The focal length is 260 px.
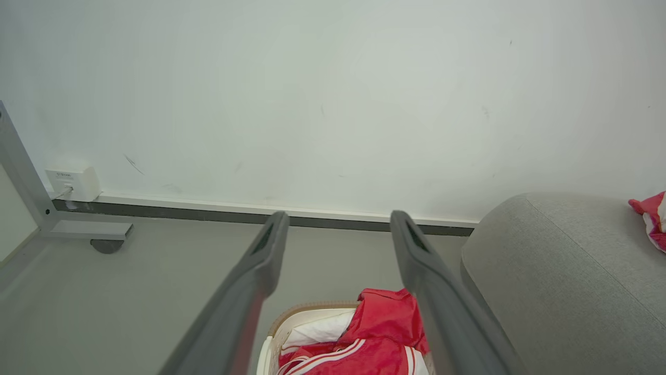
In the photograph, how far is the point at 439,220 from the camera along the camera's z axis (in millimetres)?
880

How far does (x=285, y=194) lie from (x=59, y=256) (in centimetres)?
57.8

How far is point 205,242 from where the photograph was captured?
0.713 m

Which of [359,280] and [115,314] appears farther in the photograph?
[359,280]

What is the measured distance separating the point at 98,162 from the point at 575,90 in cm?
129.1

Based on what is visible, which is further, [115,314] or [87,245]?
[87,245]

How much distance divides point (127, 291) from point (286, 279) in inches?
14.18

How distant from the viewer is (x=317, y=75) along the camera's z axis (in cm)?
58.6

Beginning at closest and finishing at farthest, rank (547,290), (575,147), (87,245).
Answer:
(547,290)
(87,245)
(575,147)

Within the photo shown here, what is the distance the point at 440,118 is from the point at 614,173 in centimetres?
73.1

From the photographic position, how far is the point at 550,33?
1.883ft

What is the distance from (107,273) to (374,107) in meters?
0.764

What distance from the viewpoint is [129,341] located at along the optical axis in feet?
1.575

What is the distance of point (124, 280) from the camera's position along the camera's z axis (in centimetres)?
57.9

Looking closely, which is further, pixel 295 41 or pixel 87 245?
pixel 87 245

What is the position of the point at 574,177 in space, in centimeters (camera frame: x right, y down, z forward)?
(82.3, -7.1, 83.6)

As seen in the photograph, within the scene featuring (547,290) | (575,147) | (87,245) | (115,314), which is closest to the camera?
(547,290)

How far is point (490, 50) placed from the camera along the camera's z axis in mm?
587

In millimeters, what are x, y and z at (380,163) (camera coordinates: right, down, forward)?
(136, -100, 735)

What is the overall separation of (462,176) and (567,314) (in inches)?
18.42

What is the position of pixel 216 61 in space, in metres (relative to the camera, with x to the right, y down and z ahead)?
(-0.255, -0.300, 0.547)

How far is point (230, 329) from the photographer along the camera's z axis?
6.2 centimetres

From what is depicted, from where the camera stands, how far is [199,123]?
2.025 feet
